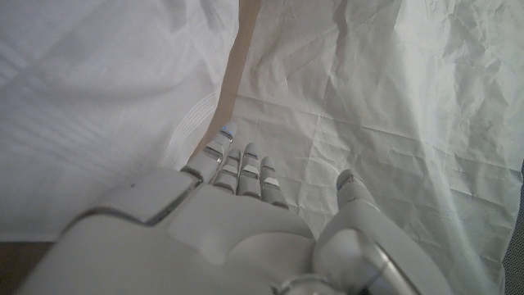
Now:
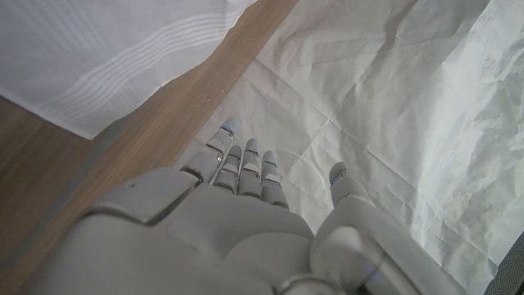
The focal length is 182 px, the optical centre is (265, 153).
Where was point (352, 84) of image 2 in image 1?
[327, 78]
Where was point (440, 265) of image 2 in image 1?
[469, 194]
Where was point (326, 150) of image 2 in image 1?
[328, 142]
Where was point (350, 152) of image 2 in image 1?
[349, 135]
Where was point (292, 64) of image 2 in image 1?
[270, 85]
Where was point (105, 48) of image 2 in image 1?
[151, 167]
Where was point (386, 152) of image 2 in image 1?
[379, 121]
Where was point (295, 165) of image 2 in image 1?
[307, 167]
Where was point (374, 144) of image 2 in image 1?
[367, 119]
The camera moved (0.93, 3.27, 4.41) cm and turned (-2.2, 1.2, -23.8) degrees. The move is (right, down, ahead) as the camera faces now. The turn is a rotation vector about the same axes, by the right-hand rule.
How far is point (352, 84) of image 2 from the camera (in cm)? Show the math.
Match in image 1: (327, 78)
Lens distortion: small, but non-square pixels can throw off triangulation
Estimated depth ≈ 45.7 cm
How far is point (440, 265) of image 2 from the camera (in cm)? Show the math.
Match in image 1: (469, 194)
Lens distortion: small, but non-square pixels can throw off triangulation
Estimated depth ≈ 49.5 cm
